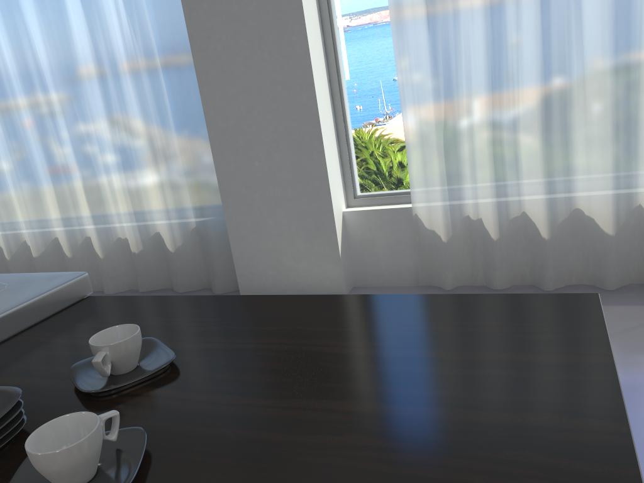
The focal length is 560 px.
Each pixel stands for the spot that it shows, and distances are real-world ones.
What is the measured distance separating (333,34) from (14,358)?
2729 mm

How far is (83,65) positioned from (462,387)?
377cm

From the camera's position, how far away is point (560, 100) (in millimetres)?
2778

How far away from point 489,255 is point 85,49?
2.88 meters

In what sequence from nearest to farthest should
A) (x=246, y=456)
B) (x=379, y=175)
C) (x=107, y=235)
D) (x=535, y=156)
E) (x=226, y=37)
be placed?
1. (x=246, y=456)
2. (x=535, y=156)
3. (x=226, y=37)
4. (x=379, y=175)
5. (x=107, y=235)

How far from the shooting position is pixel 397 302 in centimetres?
100

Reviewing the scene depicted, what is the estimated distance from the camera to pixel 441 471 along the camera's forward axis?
563 mm

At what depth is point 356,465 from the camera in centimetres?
59

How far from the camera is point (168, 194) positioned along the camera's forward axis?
376cm

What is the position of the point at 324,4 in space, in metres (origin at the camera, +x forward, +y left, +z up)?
(3.21, -0.02, 1.36)

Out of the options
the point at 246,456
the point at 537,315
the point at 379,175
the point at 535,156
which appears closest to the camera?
the point at 246,456

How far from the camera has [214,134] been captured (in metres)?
3.44

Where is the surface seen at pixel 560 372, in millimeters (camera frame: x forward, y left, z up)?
(704, -301, -165)

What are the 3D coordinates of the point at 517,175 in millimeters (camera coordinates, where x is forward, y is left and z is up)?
(2974, -1045, 354)

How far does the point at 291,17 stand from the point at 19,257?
3.00 metres

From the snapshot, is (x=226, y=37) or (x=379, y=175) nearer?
(x=226, y=37)

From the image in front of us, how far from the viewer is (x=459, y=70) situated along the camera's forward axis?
115 inches

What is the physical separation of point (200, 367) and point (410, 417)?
0.36 meters

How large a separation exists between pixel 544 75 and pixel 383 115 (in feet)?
3.06

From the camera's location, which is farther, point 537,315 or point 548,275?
point 548,275

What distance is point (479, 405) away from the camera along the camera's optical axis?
0.66 meters

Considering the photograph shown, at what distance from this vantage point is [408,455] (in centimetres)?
60
